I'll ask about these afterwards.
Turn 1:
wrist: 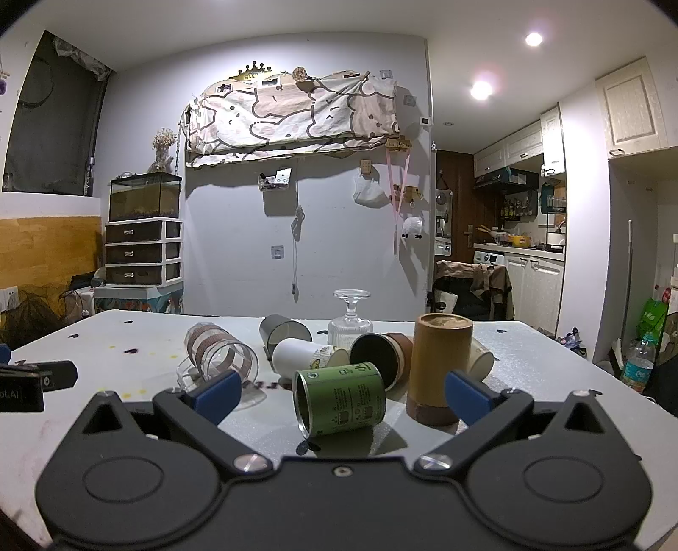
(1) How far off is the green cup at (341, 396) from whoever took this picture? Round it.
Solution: The green cup at (341, 396) has a depth from the camera of 29 cm.
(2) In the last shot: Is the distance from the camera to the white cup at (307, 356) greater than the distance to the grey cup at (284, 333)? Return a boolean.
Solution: false
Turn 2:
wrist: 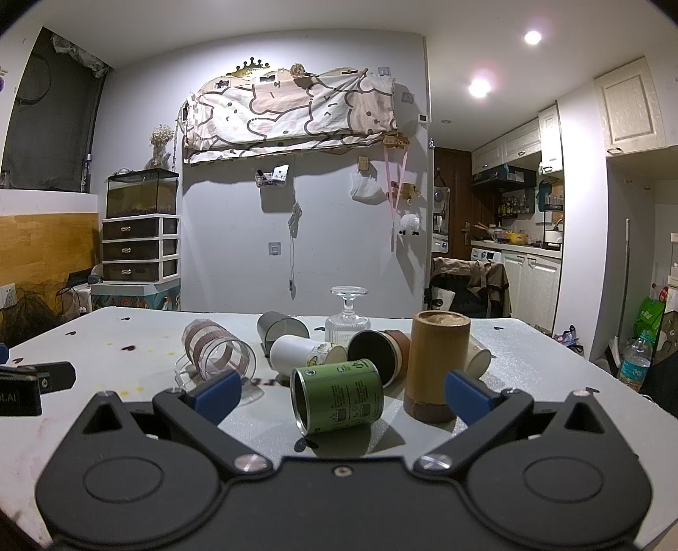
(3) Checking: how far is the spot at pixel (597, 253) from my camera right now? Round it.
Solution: The picture puts the spot at pixel (597, 253) at a depth of 131 cm.
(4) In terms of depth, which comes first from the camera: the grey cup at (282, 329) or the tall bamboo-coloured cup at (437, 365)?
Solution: Between the grey cup at (282, 329) and the tall bamboo-coloured cup at (437, 365), the lens is nearest to the tall bamboo-coloured cup.
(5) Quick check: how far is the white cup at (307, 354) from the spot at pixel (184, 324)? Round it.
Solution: The estimated distance from the spot at pixel (184, 324) to the white cup at (307, 354) is 41 cm.
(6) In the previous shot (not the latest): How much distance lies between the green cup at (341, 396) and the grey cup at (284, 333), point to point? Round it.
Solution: The green cup at (341, 396) and the grey cup at (284, 333) are 21 cm apart.
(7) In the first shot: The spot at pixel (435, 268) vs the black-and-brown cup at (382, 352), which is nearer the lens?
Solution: From the camera's viewpoint, the closer of the spot at pixel (435, 268) and the black-and-brown cup at (382, 352) is the black-and-brown cup at (382, 352).
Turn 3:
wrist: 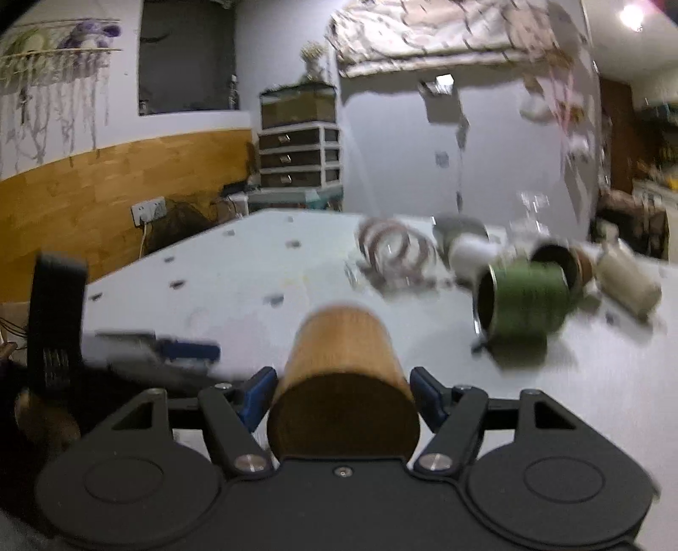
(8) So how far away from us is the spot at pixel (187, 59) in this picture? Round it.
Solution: Looking through the camera, the spot at pixel (187, 59) is about 107 cm away.
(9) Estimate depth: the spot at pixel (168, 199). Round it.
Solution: The z-distance from the camera to the spot at pixel (168, 199) is 115 cm.
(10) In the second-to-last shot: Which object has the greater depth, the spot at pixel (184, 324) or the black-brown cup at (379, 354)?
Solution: Given the spot at pixel (184, 324) and the black-brown cup at (379, 354), the farther one from the lens is the spot at pixel (184, 324).
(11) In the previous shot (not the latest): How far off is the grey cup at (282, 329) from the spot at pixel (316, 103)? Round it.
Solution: The vector from the spot at pixel (316, 103) to the grey cup at (282, 329) has a length of 110 cm.
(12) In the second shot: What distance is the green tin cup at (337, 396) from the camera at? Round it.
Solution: The picture puts the green tin cup at (337, 396) at a depth of 29 cm.
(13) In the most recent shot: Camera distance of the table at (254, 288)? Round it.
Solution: The depth of the table at (254, 288) is 43 cm.
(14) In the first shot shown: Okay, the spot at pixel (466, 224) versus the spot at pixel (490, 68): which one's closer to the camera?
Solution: Between the spot at pixel (490, 68) and the spot at pixel (466, 224), the nearer to the camera turns out to be the spot at pixel (490, 68).
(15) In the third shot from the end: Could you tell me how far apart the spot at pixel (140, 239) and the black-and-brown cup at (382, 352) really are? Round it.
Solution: A straight line from the spot at pixel (140, 239) to the black-and-brown cup at (382, 352) would be 115 cm long.
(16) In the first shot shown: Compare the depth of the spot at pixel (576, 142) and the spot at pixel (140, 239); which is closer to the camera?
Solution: For the spot at pixel (576, 142) versus the spot at pixel (140, 239), closer to the camera is the spot at pixel (140, 239).
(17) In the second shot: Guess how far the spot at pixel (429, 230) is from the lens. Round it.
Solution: The distance between the camera and the spot at pixel (429, 230) comes out to 131 cm.
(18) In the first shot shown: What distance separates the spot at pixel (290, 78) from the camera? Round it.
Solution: The camera is separated from the spot at pixel (290, 78) by 115 cm.
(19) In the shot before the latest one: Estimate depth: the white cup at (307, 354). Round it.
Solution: The white cup at (307, 354) has a depth from the camera of 40 cm.
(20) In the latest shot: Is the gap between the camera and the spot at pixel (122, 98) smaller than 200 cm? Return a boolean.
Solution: true
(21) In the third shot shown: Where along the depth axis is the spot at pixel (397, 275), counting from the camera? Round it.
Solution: The distance from the camera to the spot at pixel (397, 275) is 41 cm.
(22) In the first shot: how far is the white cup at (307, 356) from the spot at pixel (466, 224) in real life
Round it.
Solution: The Euclidean distance from the spot at pixel (466, 224) to the white cup at (307, 356) measures 333 cm.
